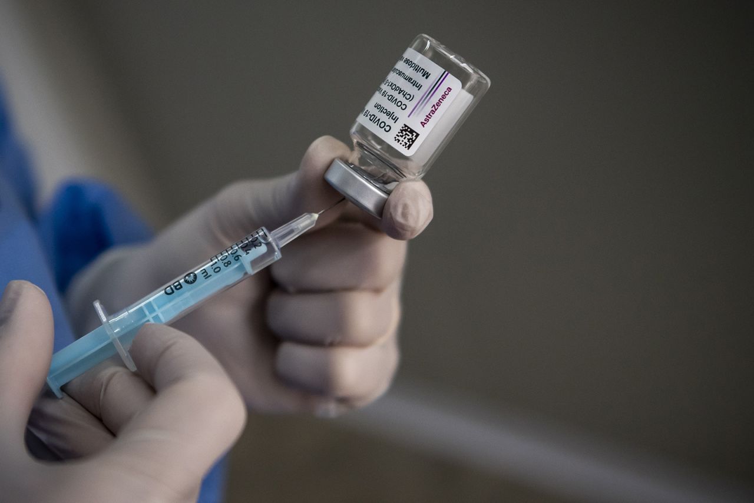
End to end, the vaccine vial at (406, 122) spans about 46 millimeters.
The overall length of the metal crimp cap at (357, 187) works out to 18 millimeters.
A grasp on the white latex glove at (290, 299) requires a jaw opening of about 92 millimeters.
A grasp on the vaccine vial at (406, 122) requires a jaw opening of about 22 millimeters.
